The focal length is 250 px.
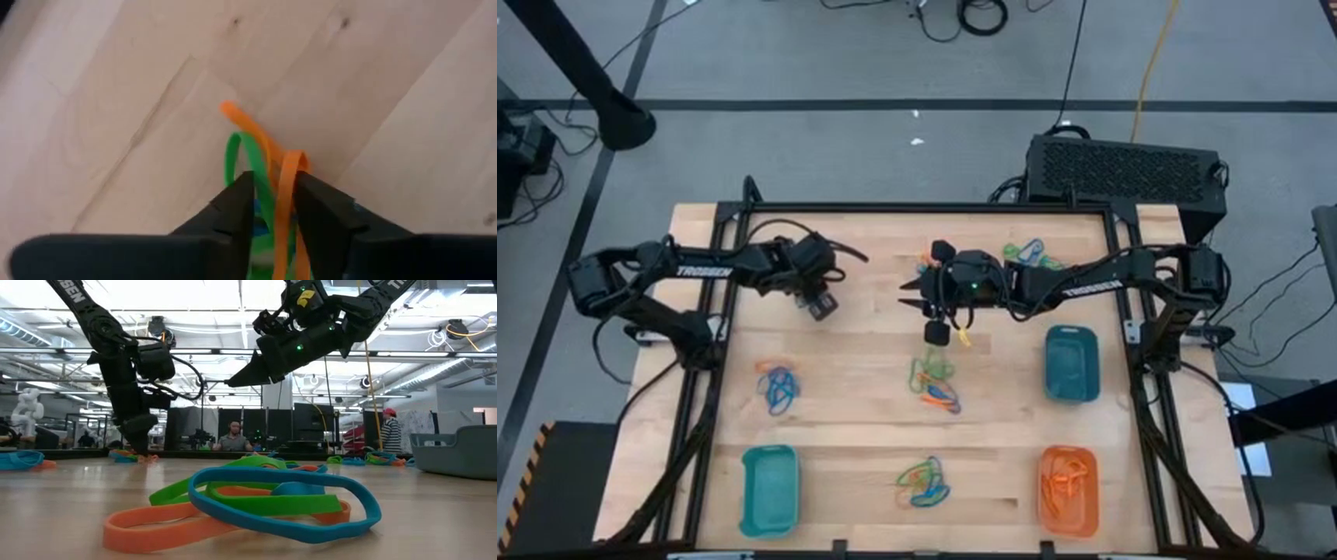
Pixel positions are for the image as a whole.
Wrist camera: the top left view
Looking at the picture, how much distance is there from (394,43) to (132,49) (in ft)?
0.419

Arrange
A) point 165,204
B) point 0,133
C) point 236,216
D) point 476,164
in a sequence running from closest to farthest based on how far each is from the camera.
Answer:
point 236,216 < point 476,164 < point 165,204 < point 0,133

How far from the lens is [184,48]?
0.417 ft

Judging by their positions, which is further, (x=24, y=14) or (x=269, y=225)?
(x=24, y=14)

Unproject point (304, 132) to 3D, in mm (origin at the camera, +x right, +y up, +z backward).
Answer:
(24, 4, -115)

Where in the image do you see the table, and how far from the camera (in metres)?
(116, 117), 0.134 metres

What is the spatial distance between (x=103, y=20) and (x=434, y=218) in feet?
0.619

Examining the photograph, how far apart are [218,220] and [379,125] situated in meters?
0.083

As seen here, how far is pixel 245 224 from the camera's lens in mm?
74

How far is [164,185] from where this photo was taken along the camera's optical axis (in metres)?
0.128

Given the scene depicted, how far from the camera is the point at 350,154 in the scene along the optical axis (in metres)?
0.111

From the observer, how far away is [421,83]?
10.6 centimetres

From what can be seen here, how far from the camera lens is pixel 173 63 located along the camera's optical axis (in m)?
0.128

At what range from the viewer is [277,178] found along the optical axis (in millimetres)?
107

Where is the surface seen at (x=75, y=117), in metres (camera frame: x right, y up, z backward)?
(-0.098, 0.014, -0.139)

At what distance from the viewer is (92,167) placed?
5.38 inches

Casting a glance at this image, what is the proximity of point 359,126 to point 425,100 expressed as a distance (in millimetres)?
29

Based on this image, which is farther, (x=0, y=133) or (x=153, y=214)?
(x=0, y=133)
